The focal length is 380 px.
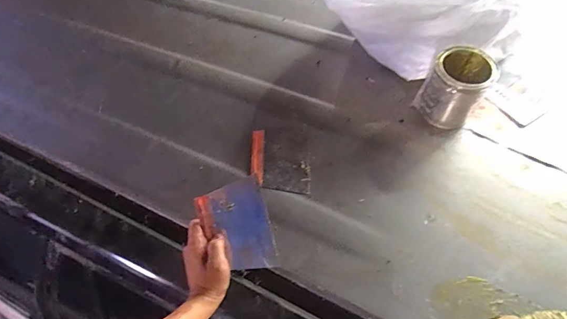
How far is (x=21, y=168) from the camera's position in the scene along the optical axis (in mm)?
745

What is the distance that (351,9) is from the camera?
2.264 feet

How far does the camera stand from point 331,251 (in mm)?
593

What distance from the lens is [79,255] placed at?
0.71m

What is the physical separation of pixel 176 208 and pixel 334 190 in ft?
0.93

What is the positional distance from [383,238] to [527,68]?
477mm

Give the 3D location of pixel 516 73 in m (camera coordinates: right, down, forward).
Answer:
(0.464, -0.171, 0.747)

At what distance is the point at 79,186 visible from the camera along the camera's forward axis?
28.37 inches

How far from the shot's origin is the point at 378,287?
0.56 metres

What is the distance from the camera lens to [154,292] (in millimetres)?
653

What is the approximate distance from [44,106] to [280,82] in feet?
1.75

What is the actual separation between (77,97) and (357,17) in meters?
0.61

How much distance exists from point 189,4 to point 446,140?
2.237 feet

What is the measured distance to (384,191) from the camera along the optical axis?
24.99 inches

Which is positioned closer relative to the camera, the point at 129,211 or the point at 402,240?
the point at 402,240

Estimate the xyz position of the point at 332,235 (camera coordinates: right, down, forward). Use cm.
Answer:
(7.8, 12.2, 60.2)

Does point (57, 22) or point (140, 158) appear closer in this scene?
point (140, 158)

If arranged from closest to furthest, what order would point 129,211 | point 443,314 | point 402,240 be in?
point 443,314 → point 402,240 → point 129,211

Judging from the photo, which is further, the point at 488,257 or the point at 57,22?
the point at 57,22

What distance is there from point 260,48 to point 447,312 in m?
0.60

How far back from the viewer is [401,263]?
577mm

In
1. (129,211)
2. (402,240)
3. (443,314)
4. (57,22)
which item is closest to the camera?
(443,314)

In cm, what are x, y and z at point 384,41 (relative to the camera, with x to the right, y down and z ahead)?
(19.0, -22.4, 70.9)
